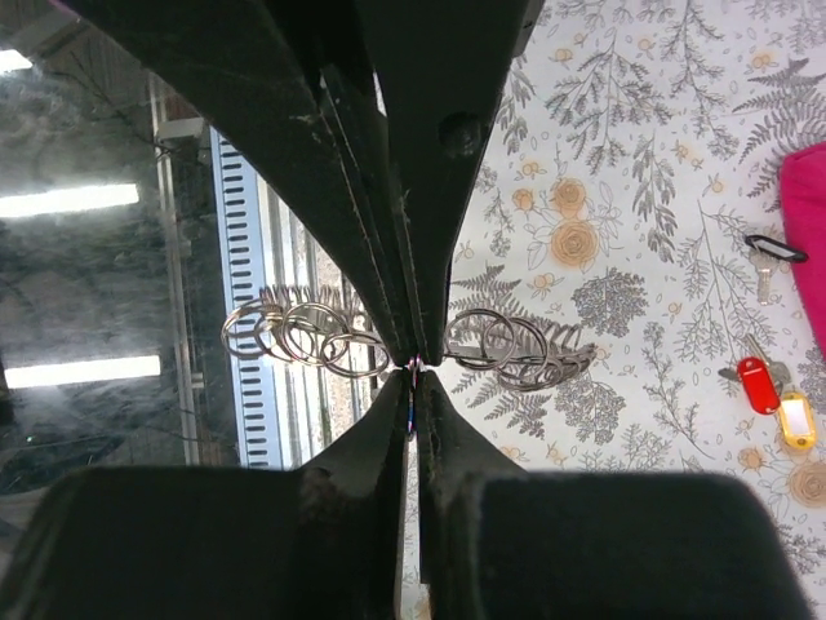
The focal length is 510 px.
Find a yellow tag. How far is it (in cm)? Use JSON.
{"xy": [795, 412], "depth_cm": 41.7}
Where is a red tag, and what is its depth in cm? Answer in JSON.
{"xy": [755, 377], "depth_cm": 41.8}
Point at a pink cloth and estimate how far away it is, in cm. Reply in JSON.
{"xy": [804, 168], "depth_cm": 38.9}
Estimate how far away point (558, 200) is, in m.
0.433
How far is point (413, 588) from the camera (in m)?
0.462
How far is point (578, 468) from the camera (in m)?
0.442
